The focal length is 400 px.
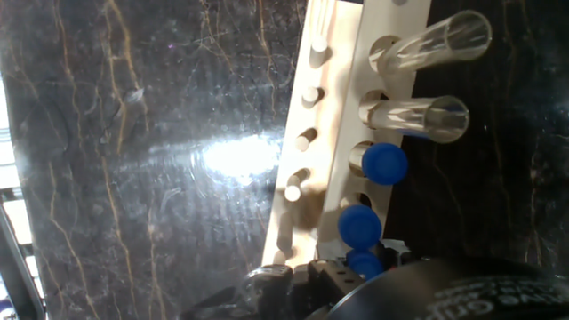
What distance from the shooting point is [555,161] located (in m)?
0.308

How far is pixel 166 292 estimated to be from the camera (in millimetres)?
313

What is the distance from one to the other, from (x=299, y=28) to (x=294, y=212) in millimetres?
135

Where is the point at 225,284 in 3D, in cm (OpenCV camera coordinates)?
(-5.0, 9.4, 31.3)

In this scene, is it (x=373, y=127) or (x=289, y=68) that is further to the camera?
(x=289, y=68)

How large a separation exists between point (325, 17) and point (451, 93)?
0.361 ft

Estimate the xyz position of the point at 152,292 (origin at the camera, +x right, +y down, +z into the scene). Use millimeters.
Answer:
(-107, 101, 313)

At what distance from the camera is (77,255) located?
12.21 inches

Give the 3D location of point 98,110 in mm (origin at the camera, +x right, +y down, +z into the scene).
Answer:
(-144, -39, 303)

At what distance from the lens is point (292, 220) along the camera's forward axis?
0.923ft

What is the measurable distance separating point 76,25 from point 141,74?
0.059 meters

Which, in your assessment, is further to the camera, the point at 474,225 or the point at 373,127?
the point at 474,225

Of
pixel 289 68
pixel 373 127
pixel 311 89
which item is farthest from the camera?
pixel 289 68

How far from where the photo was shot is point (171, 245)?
31.0 centimetres

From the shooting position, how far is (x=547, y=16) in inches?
11.86

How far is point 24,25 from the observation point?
29.8 cm

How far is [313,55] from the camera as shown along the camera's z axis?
268 mm

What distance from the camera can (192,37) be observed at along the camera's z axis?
0.299 m

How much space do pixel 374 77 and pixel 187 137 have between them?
0.152 meters

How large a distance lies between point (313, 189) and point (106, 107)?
167 millimetres

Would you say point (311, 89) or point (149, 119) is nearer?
point (311, 89)

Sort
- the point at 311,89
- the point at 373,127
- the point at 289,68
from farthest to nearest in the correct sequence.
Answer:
the point at 289,68, the point at 311,89, the point at 373,127

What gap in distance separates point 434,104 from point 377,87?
0.082m
